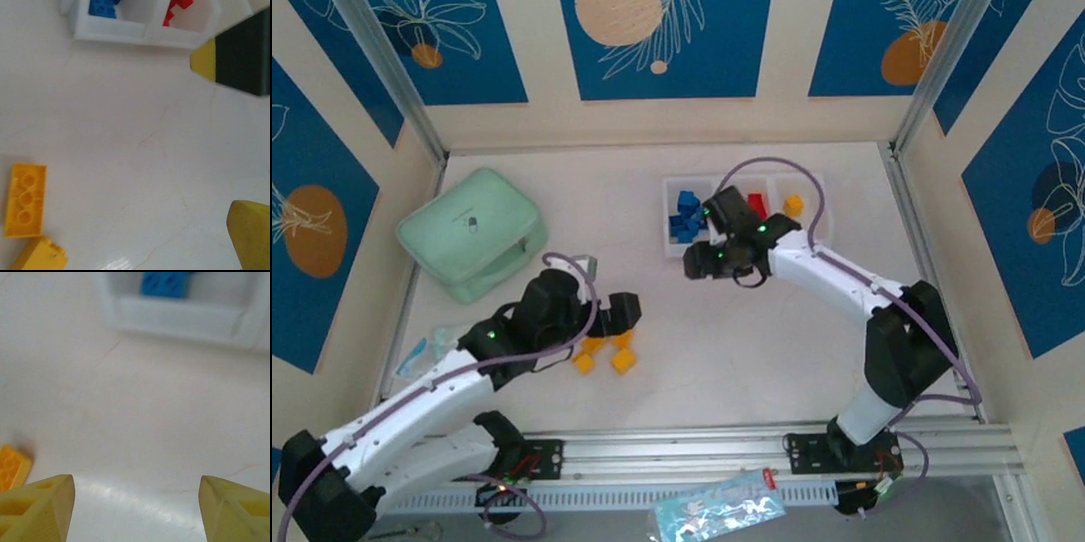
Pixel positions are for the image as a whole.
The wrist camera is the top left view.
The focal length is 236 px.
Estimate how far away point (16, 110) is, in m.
0.251
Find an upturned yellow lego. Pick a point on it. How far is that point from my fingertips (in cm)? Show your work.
Where the fingertips would meet: at (109, 213), depth ~ 9.4 cm
Upturned yellow lego: at (26, 199), depth ~ 21.4 cm
Forward = object depth - fingertip depth = 21.4 - 9.4 = 12.0 cm
Right of the fingertips ~ -7.4 cm
Down from the fingertips ~ 3.2 cm
Total distance = sqrt(forward**2 + right**2 + down**2) = sqrt(12.0**2 + (-7.4)**2 + 3.2**2) = 14.5 cm
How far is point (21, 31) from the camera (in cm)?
28.0
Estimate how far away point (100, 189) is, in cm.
27.3
